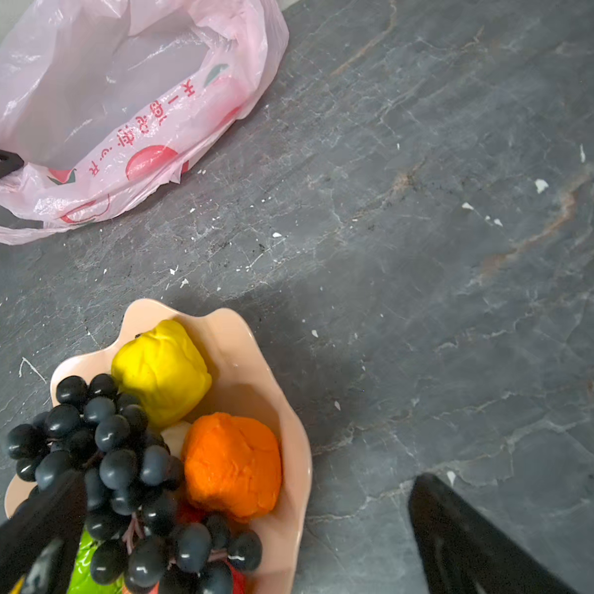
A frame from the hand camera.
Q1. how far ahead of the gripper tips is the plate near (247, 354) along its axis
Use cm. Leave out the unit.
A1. 14

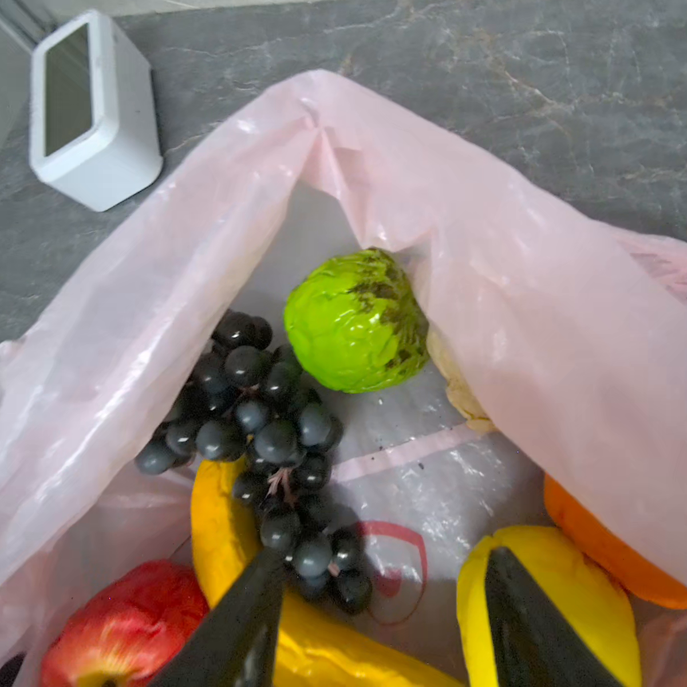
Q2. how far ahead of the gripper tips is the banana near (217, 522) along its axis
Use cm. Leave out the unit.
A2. 8

